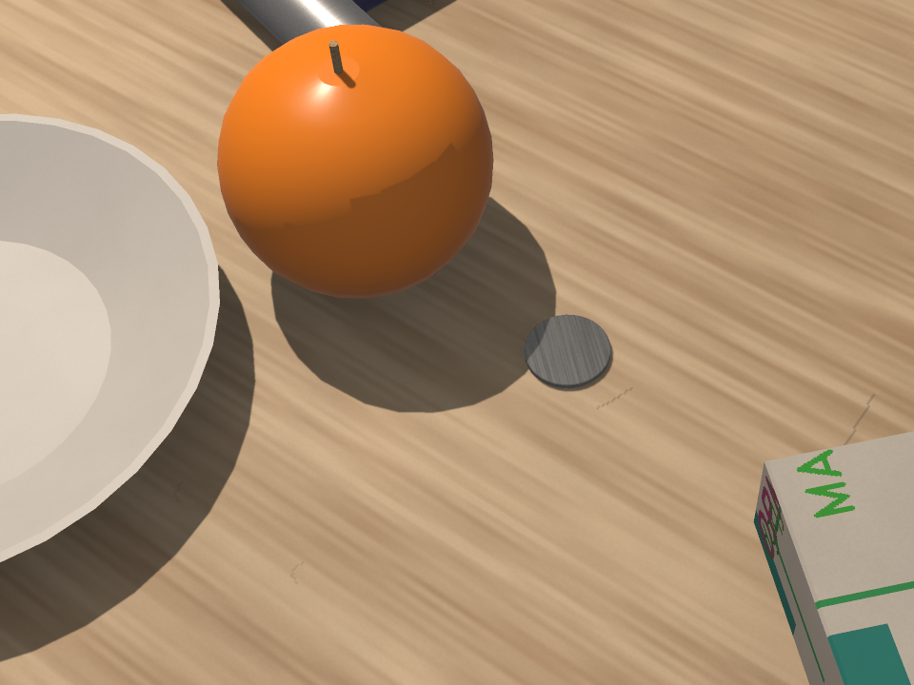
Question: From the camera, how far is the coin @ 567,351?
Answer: ~44.3 cm

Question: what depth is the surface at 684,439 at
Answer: ~42.5 cm

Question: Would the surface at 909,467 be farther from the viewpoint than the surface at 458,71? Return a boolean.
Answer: false

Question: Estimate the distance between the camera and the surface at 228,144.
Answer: ~42.6 cm

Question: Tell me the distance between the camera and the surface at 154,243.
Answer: ~46.1 cm

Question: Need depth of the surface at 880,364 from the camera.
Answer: ~43.5 cm

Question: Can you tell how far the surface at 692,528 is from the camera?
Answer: ~40.9 cm

